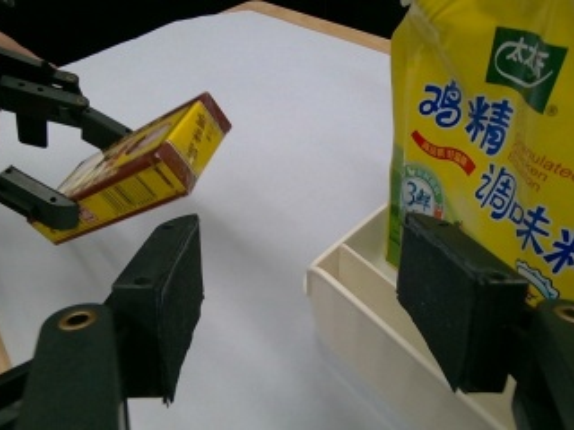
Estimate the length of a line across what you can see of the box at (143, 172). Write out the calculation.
Physical size ≈ 12.3 cm
Edges: (41, 232), (229, 123)
Apparent size = √((229 - 41)² + (232 - 123)²) = 217 px
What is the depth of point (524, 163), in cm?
13.1
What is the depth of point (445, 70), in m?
0.161
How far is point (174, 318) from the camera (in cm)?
7.6
